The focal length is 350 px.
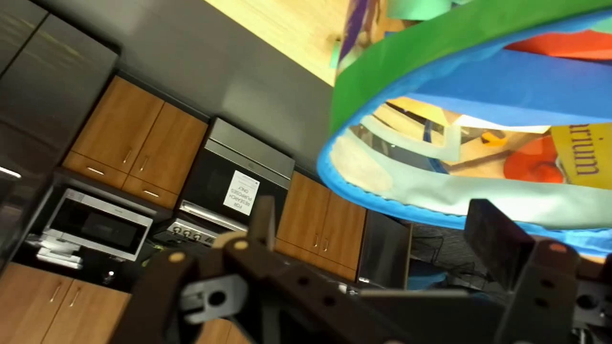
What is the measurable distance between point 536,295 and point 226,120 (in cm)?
270.5

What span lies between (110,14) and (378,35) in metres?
2.287

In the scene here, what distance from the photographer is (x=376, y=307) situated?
8.8cm

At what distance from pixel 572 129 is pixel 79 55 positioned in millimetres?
2513

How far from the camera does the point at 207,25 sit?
1886mm

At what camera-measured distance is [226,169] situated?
2.520 metres

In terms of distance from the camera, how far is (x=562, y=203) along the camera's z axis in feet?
0.896

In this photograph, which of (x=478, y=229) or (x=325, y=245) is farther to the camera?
(x=325, y=245)

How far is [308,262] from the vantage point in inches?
107.22

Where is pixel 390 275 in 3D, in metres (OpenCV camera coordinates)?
(0.763, 0.946, 3.185)

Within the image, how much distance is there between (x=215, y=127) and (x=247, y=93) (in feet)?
1.341

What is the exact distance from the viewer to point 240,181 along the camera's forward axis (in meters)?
2.548

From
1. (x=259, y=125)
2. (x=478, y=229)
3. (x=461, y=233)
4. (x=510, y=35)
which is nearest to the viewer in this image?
(x=510, y=35)

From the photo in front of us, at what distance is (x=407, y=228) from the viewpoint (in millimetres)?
3488

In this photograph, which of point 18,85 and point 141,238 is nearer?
point 18,85

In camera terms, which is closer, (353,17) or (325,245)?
(353,17)

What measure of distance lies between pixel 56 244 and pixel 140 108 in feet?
3.237

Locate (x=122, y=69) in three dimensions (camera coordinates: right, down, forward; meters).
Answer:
(-1.272, -0.705, 2.425)

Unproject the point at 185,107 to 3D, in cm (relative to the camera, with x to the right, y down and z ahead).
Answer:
(-89.6, -47.8, 260.8)

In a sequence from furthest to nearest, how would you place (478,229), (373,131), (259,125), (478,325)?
(259,125) > (373,131) > (478,229) > (478,325)

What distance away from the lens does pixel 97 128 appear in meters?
2.217

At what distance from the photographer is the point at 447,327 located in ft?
0.273

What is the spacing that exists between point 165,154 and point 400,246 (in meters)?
2.258
